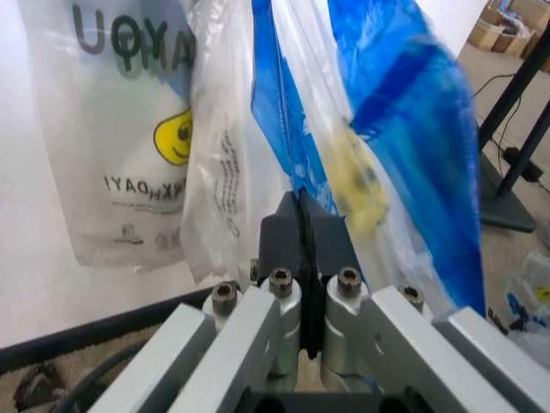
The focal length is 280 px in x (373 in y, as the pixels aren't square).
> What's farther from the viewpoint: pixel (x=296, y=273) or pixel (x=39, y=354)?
Pixel (x=39, y=354).
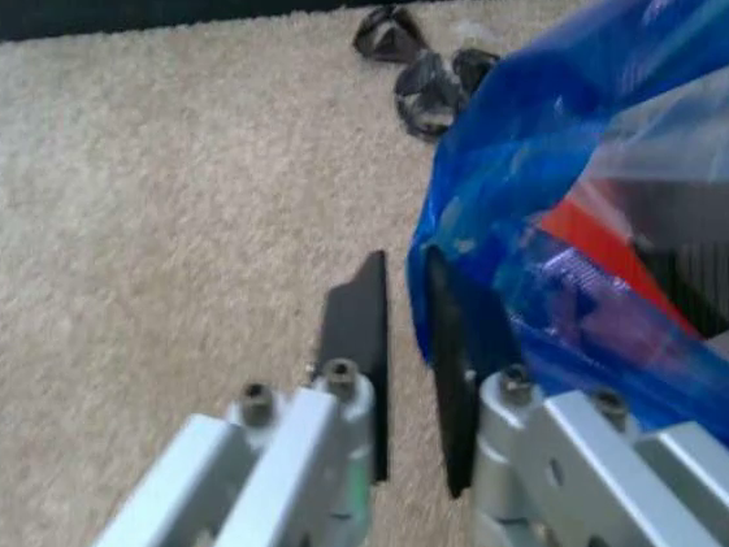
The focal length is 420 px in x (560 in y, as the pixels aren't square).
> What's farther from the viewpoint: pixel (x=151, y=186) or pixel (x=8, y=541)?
Pixel (x=151, y=186).
